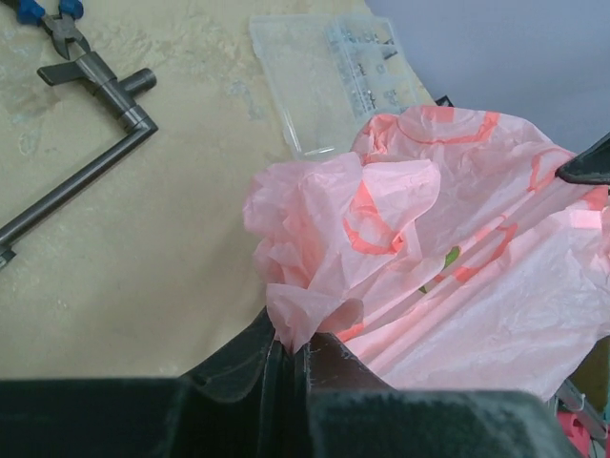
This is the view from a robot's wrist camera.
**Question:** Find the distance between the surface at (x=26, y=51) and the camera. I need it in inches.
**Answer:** 14.6 in

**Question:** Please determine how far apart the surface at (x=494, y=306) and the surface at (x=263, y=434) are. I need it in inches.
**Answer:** 6.8 in

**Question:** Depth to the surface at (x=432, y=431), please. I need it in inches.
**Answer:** 1.2 in

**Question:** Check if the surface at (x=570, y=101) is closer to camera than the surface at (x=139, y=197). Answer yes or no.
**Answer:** no

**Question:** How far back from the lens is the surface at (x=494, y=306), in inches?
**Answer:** 7.9 in

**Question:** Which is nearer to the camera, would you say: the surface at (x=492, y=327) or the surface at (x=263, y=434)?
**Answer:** the surface at (x=263, y=434)

